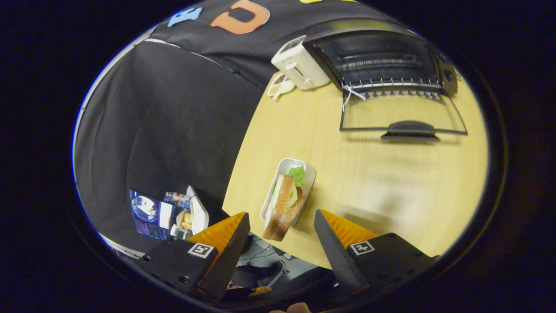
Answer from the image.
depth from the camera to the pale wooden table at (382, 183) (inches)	7.9
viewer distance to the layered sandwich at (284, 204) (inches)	6.6
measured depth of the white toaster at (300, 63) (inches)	11.1
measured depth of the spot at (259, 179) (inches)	16.8
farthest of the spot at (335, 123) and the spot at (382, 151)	spot at (335, 123)
